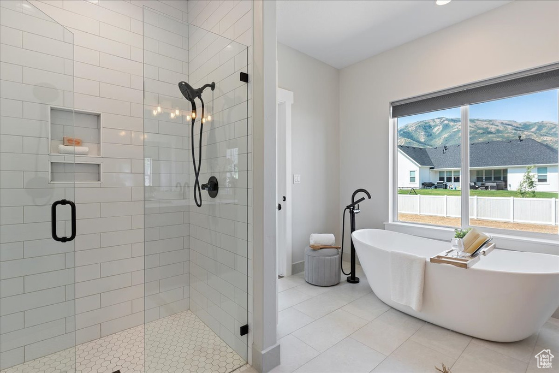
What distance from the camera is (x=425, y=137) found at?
343cm

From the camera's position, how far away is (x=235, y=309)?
1.82m

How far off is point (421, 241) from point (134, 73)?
10.5 feet

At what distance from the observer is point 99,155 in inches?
82.0

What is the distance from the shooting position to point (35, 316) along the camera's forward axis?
1.50 m

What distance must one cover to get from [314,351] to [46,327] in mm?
1660

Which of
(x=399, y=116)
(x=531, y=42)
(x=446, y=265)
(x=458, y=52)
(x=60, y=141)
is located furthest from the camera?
(x=399, y=116)

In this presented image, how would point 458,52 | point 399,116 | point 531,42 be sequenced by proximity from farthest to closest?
point 399,116 > point 458,52 > point 531,42

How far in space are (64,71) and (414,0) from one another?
9.55 ft

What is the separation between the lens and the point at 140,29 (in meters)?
2.24

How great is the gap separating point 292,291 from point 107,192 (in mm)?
2045

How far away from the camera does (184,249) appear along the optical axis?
1.82m

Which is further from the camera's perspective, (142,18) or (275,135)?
(142,18)

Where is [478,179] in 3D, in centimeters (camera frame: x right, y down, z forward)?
(217, -8, 297)

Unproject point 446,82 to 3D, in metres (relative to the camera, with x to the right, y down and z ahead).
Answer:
(1.85, -1.16, 3.03)

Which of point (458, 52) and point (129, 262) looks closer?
point (129, 262)

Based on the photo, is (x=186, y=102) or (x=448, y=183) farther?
(x=448, y=183)

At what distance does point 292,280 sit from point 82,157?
8.13 ft

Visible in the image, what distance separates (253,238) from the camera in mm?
1767

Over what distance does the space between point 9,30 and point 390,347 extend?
9.97 feet

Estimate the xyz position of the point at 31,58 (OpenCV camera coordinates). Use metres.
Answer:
(-1.35, -0.70, 1.48)

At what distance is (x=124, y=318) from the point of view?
2.19 meters

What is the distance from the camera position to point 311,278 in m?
3.15
